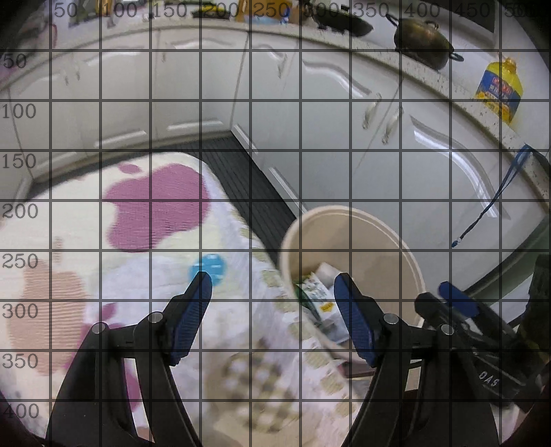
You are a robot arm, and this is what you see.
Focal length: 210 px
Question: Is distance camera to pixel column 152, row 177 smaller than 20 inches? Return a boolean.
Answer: True

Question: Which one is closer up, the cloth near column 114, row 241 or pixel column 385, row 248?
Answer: Going with the cloth near column 114, row 241.

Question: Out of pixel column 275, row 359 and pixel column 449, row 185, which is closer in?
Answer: It's pixel column 275, row 359.

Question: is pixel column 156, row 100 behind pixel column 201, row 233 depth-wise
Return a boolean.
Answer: True

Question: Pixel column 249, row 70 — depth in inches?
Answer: The depth is 34.3 inches.

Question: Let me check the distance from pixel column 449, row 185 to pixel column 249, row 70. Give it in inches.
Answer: About 40.3 inches.

